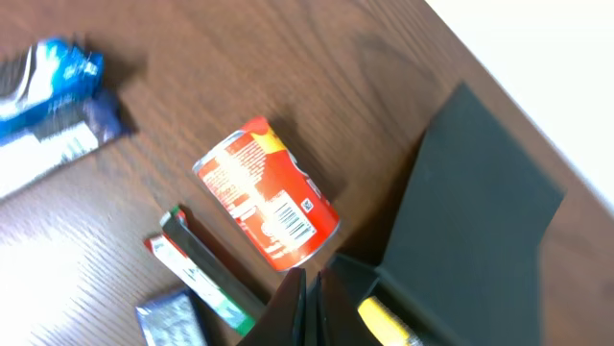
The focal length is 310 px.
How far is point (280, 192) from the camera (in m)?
0.220
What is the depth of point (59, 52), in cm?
20.8
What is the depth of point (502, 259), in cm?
30.9
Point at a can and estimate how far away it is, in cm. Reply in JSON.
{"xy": [267, 192], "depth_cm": 21.8}
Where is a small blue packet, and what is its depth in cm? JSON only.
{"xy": [52, 77], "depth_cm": 20.7}
